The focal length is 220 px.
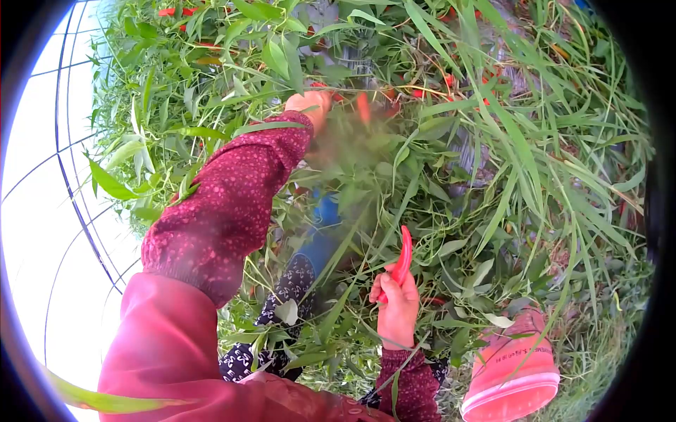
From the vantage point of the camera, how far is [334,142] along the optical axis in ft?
1.408

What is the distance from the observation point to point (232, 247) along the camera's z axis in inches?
7.22

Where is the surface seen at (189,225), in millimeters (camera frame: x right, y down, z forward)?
(-131, 15, 168)

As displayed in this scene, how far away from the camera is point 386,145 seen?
12.87 inches

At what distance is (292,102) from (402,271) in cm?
33.0

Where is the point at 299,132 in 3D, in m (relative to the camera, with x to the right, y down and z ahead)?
(-0.047, -0.110, 0.294)

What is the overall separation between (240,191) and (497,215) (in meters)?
0.306

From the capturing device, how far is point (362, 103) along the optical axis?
343mm

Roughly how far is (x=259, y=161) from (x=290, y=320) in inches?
10.18

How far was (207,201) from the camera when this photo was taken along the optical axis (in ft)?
0.596

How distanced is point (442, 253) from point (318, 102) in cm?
37.5

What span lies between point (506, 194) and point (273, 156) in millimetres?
302

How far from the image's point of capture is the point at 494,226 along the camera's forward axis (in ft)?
0.689

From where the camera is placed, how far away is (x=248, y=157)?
0.243 m

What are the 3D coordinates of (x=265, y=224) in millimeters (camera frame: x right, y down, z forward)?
(-82, 18, 257)

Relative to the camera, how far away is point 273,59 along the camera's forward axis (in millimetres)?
186

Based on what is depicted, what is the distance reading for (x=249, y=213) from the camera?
229mm
